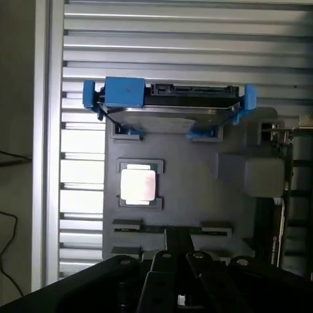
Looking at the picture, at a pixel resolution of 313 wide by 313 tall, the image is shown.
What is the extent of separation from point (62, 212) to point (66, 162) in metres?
0.067

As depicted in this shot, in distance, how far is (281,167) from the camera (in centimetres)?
18.5

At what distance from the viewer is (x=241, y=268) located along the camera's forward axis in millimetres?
97

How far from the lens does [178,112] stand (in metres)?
0.180

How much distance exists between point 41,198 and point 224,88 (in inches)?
10.65

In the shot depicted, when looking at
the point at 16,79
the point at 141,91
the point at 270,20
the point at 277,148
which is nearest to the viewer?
the point at 141,91

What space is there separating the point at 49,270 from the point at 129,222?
0.133 meters

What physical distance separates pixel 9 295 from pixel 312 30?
1.500m

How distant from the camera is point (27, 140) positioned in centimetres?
116.2

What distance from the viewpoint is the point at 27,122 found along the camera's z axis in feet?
3.803

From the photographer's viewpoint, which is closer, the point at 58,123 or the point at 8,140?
the point at 58,123

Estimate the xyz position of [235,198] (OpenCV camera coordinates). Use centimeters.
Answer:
(10.0, 5.3, 32.2)

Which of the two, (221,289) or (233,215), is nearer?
(221,289)

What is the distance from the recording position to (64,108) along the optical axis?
334 millimetres

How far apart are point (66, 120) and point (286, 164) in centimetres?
26.5

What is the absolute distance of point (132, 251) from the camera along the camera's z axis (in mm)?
312

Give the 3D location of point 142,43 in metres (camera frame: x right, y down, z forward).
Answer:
(-0.018, -0.143, 0.327)

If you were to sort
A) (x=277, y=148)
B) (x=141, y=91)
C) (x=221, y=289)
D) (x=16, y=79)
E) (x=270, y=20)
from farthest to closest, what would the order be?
(x=16, y=79) > (x=270, y=20) > (x=277, y=148) > (x=141, y=91) > (x=221, y=289)

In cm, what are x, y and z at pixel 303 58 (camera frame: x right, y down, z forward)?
(18.5, -12.4, 32.2)

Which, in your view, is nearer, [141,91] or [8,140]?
[141,91]

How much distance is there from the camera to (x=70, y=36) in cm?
33.1

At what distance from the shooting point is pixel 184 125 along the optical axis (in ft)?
0.808

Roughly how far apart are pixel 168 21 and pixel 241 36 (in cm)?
9.4
